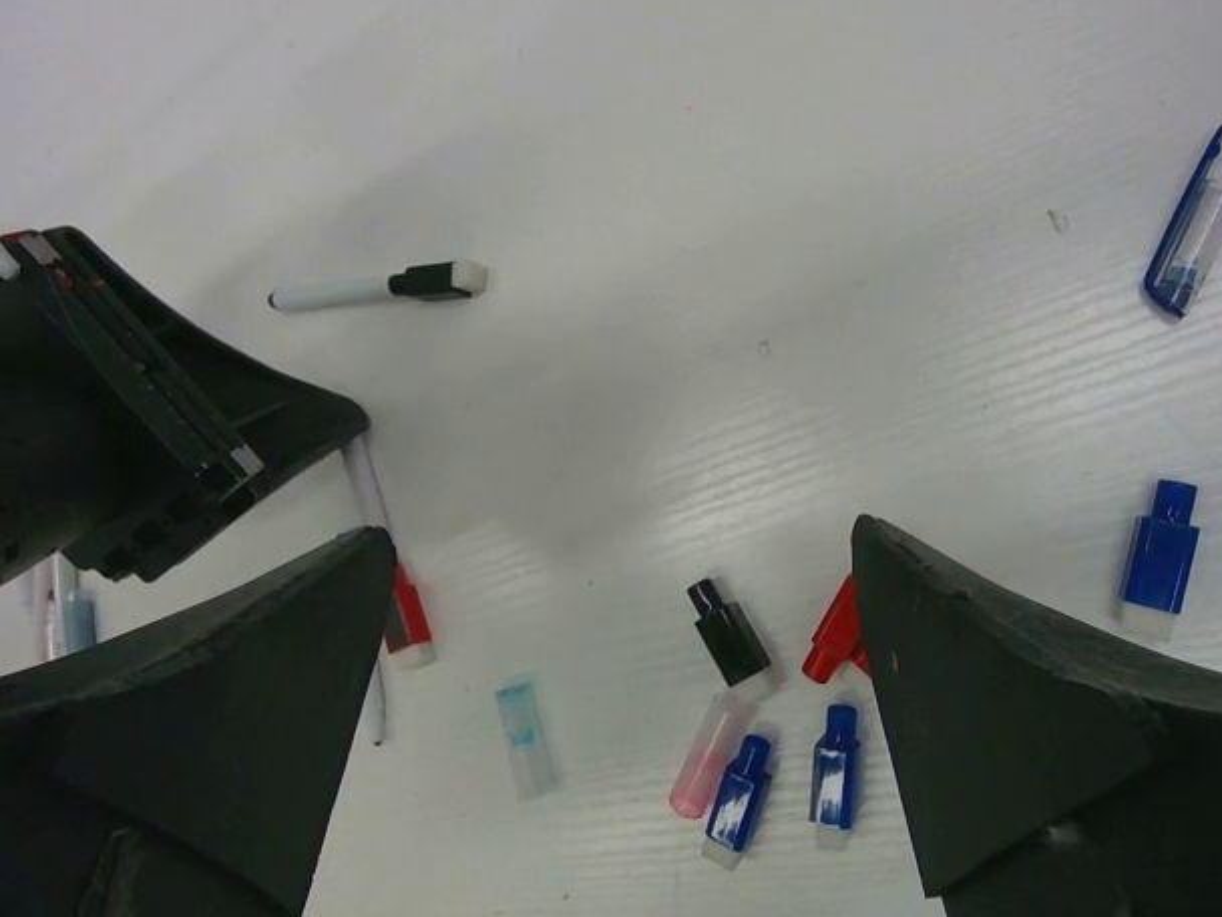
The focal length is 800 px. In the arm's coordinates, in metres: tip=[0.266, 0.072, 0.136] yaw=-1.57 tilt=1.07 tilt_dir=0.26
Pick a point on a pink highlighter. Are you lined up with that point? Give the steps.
Pink highlighter: at (730, 714)
Spot straight below the gripper: (788, 543)
Error right in the image ≈ -0.022 m
Error up in the image ≈ -0.055 m
Image right, in the arm's axes = (cos(yaw), sin(yaw)) = (cos(-1.57), sin(-1.57)) = (0.001, -1.000)
Image up, in the arm's axes = (-sin(yaw), cos(yaw)) = (1.000, 0.001)
Move = error right × image right + error up × image up = -0.022 × (0.001, -1.000) + (-0.055) × (1.000, 0.001) = (-0.055, 0.022) m
Target = tip + move = (0.266, 0.072) + (-0.055, 0.022) = (0.211, 0.094) m
Distance to move = √((-0.055)² + 0.022²) = 0.059 m
Lined up (within 0.02 m)? 0.059 ≥ 0.02, so no
